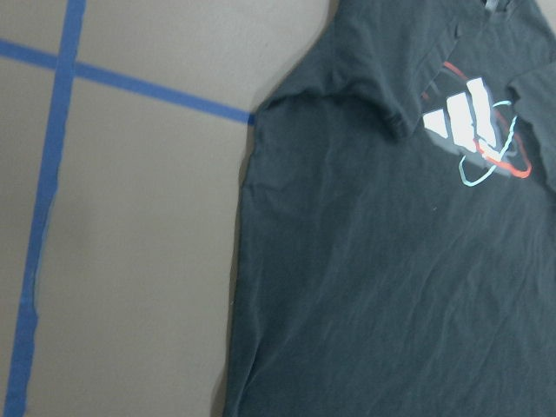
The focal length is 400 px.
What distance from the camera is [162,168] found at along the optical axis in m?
0.261

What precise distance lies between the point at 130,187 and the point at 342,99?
0.196 metres

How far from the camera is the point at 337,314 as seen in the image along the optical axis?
1.060ft

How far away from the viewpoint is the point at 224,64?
29.4 centimetres

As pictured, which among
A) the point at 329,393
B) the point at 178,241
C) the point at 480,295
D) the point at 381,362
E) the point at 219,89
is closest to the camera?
the point at 178,241

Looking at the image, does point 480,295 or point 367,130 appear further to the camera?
point 480,295

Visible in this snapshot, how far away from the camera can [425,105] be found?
1.368 feet

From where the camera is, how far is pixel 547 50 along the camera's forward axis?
0.594 m

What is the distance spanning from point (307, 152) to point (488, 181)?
0.854ft

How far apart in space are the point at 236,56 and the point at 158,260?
6.28 inches

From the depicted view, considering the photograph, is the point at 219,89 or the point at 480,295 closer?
the point at 219,89

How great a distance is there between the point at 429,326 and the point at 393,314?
0.051 meters

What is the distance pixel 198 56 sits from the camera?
28.3 centimetres

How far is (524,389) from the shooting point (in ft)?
1.502

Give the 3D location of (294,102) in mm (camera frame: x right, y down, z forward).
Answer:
(13, -87, 323)

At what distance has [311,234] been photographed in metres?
0.317

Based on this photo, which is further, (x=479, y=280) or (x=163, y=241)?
(x=479, y=280)

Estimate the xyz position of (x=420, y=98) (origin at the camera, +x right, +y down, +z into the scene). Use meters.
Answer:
(0.145, -0.115, 0.413)

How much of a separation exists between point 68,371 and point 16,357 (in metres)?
0.027

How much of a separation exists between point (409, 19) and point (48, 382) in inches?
17.27

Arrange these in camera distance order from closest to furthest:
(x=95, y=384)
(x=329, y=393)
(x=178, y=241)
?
(x=95, y=384), (x=178, y=241), (x=329, y=393)

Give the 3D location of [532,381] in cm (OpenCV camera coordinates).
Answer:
(29.6, 20.0, 46.9)

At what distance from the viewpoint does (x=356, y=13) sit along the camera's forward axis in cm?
36.4
